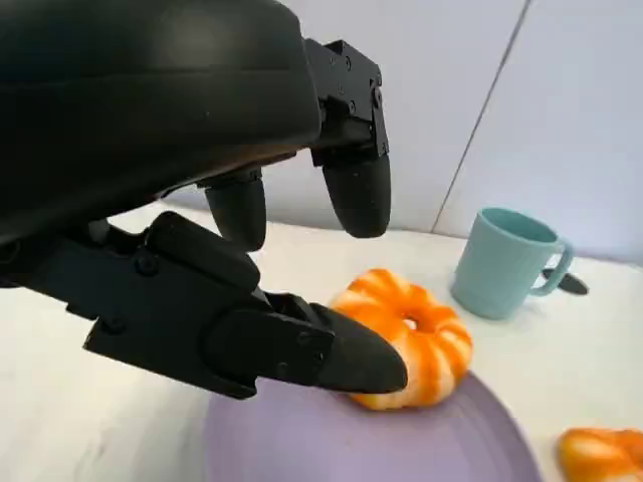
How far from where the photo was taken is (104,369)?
272 millimetres

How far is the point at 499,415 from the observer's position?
0.275m

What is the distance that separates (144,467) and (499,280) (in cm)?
33.6

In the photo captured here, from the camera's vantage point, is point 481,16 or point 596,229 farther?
point 596,229

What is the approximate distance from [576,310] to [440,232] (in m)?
0.196

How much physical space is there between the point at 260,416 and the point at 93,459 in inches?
3.74

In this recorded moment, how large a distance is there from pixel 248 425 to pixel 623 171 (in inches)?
22.77

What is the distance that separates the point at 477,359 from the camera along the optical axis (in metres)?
0.362

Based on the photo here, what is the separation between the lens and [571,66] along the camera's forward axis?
442mm

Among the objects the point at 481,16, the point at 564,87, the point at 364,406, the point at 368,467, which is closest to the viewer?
the point at 368,467

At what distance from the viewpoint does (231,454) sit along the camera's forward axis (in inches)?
8.83

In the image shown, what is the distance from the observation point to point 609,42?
16.87 inches

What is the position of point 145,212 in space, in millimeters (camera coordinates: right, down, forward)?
(-210, -35, 456)

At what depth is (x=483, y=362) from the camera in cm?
36.1

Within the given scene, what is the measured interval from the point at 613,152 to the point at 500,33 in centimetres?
23.9

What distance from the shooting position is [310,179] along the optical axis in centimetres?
50.5

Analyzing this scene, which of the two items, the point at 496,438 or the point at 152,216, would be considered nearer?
the point at 496,438

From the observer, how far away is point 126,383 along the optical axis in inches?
10.48

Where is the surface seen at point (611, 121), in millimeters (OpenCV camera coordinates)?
(354, -152, 487)

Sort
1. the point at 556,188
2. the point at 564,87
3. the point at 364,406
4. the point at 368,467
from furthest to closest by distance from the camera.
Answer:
the point at 556,188 > the point at 564,87 > the point at 364,406 > the point at 368,467

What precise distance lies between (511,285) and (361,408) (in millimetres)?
210

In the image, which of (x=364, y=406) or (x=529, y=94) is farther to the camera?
(x=529, y=94)

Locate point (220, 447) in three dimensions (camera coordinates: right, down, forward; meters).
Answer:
(-0.060, 0.116, 0.221)
